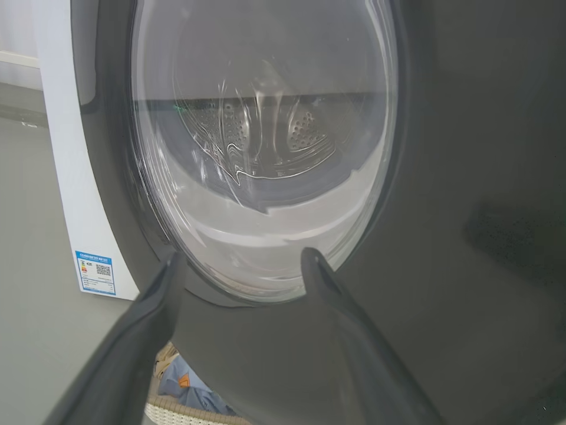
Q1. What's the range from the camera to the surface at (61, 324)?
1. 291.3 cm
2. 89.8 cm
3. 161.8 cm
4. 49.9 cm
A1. 4. 49.9 cm

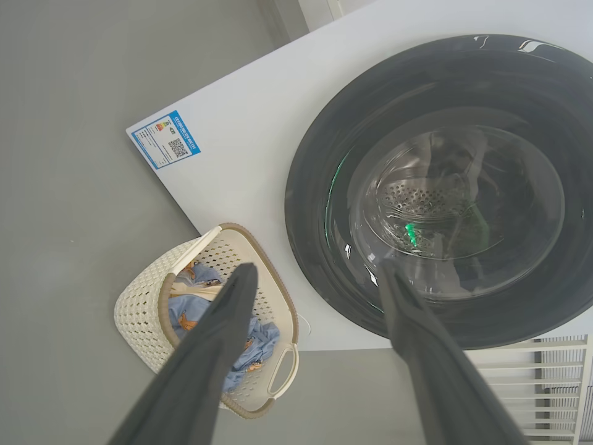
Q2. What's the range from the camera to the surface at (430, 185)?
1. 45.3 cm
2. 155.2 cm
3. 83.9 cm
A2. 1. 45.3 cm

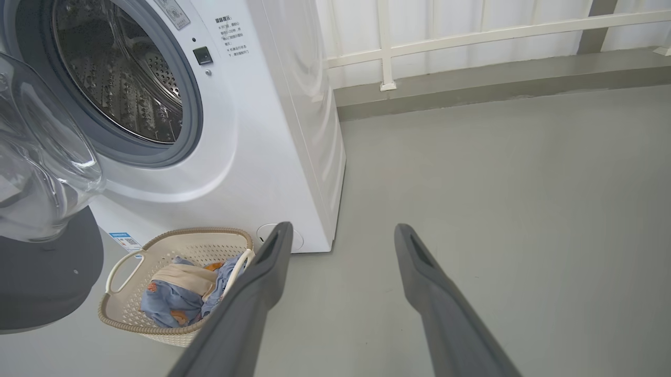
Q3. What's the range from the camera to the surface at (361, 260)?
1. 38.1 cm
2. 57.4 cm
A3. 2. 57.4 cm

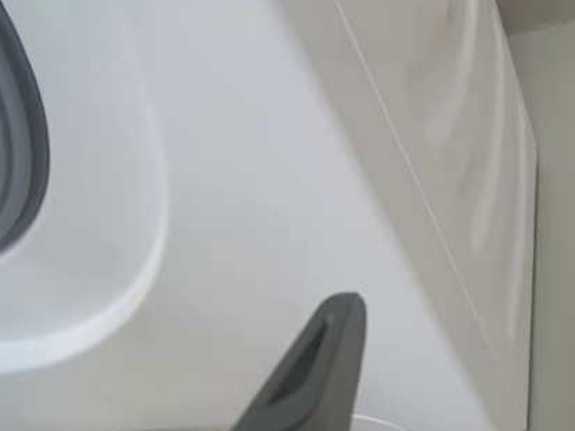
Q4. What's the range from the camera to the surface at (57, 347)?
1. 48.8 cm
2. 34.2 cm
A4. 1. 48.8 cm

